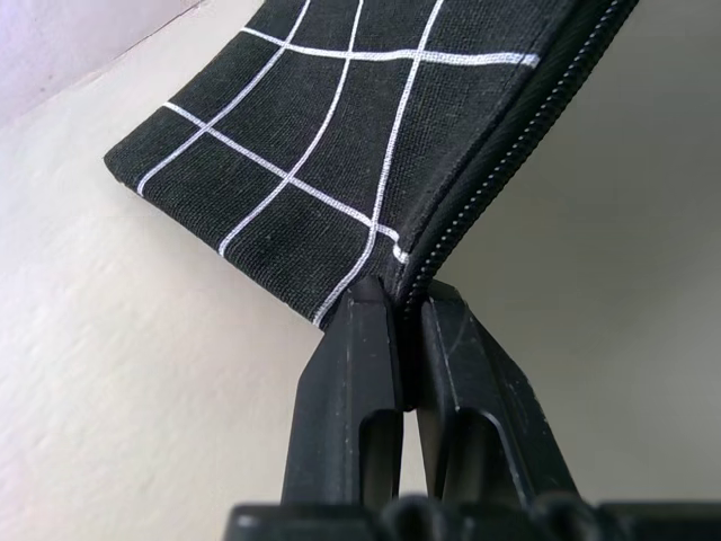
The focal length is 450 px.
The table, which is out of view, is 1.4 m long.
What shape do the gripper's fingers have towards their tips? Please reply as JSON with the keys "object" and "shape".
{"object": "gripper fingers", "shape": "tapered, narrowing towards the tips"}
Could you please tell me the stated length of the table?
The table is stated to be 1.4 m long.
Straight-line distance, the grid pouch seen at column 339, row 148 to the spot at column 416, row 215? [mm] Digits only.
46
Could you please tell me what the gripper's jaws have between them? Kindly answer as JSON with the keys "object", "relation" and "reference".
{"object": "zippered edge of the fabric item", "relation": "between", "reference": "gripper jaws"}
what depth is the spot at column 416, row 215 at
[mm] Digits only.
87
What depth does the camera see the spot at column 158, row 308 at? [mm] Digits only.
140
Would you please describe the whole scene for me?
A black gripper is holding a dark fabric item with a white grid pattern by its zippered edge. Behind it is a plain, pale surface, brighter on the left and more shaded on the right.
